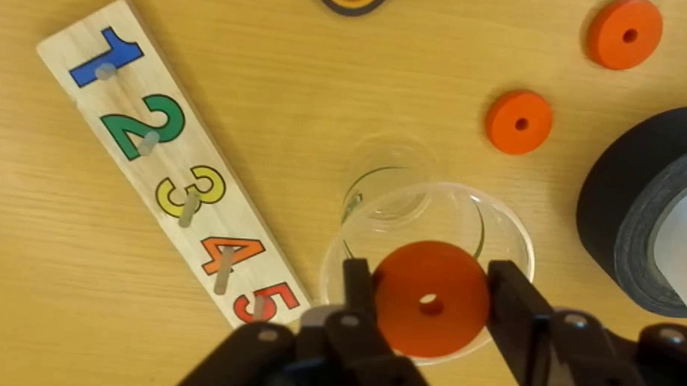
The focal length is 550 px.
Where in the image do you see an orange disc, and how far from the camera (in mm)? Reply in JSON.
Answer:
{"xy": [430, 321], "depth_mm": 165}

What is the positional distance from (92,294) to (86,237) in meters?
0.043

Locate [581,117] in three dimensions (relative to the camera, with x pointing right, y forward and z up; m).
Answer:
(0.141, 0.330, 0.044)

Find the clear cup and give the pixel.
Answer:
[511,237]

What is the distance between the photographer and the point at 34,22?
11.09 inches

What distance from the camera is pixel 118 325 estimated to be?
363 mm

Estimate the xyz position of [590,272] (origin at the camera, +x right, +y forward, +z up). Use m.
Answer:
(0.170, 0.380, -0.055)

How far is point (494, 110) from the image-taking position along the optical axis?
316 millimetres

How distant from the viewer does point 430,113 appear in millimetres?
321

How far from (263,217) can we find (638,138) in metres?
0.227

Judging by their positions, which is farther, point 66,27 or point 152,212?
point 152,212

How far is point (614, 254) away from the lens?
317 mm

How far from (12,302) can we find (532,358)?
339 millimetres

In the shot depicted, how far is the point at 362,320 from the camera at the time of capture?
125 millimetres

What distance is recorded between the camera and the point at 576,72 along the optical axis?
31.8cm

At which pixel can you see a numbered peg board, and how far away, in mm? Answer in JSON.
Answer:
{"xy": [172, 164], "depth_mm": 307}

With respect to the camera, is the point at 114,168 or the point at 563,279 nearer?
the point at 114,168

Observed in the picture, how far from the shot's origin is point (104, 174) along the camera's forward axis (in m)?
0.318

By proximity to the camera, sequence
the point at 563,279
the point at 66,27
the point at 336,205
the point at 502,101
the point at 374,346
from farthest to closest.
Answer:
the point at 563,279 → the point at 336,205 → the point at 502,101 → the point at 66,27 → the point at 374,346

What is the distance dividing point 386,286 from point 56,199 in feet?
0.797
